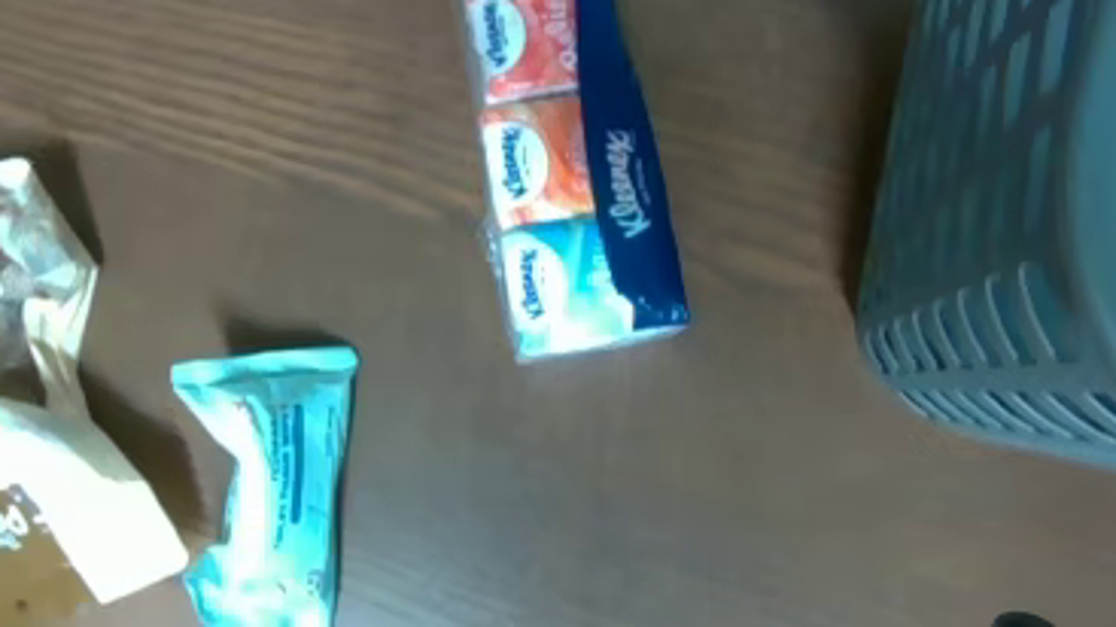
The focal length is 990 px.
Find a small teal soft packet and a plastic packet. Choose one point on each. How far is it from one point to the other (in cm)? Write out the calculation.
Small teal soft packet: pixel (266, 400), depth ≈ 41.5 cm
Plastic packet: pixel (582, 220), depth ≈ 40.6 cm
Difference across the image ≈ 15.1 cm
Depth difference = 41.5 − 40.6 = 0.9 cm
Distance = √(difference across the image² + depth difference²) = √(15.1² + 0.9²) = 15.1 cm
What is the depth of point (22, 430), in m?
0.41
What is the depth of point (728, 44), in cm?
47.3
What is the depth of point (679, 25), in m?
0.48
